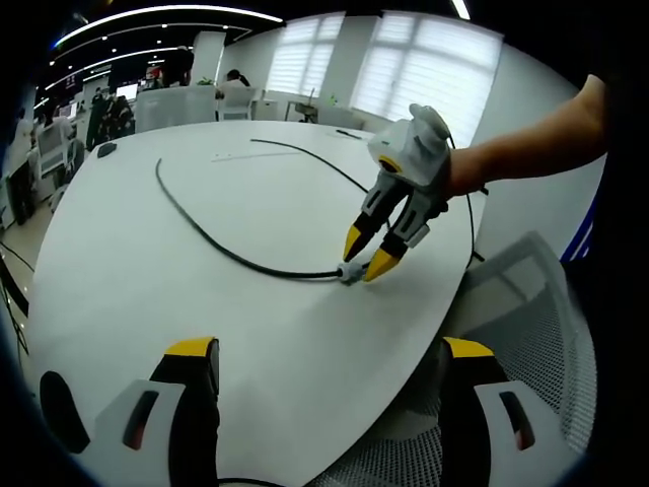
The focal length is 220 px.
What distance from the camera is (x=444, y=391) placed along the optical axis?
67mm

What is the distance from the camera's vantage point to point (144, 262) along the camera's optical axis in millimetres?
193

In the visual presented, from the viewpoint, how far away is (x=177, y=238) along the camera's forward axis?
0.788 feet

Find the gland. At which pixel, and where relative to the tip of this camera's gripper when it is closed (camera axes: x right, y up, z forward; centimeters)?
[351,272], offset (2.6, 2.7, 14.3)

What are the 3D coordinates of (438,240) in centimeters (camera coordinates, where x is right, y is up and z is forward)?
(24.4, 1.3, 42.7)

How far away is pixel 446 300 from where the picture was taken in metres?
0.285

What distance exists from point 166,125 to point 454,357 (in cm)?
119.3

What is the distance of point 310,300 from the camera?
0.758 ft

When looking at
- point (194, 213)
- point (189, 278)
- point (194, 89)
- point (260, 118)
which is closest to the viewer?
point (189, 278)

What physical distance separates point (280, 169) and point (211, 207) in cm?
23.4

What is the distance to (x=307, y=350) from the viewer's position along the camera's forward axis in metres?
0.185

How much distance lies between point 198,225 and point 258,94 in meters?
3.871

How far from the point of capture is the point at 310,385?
0.521 feet

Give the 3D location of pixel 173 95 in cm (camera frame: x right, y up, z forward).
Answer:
(-73.9, 72.7, 63.8)

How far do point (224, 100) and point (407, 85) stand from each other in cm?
239.6

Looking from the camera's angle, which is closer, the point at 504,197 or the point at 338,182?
the point at 338,182

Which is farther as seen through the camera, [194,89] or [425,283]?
[194,89]

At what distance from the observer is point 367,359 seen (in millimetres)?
191
